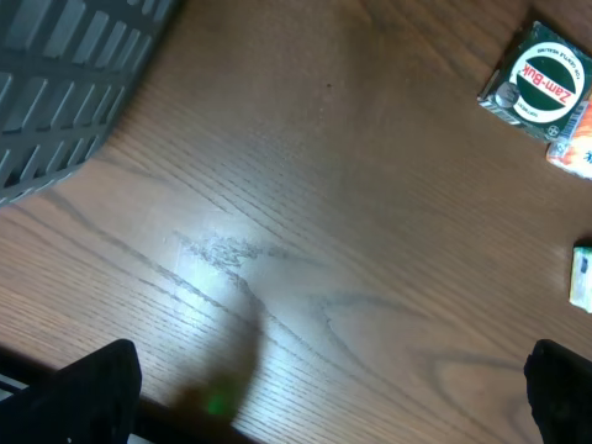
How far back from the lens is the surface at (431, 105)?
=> 30.5 cm
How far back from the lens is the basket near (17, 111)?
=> 18.6 cm
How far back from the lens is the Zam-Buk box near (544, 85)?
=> 27.4 cm
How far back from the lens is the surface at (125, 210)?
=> 33.6 cm
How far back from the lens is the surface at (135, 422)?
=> 36.9 cm
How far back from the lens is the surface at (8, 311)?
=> 36.1 cm
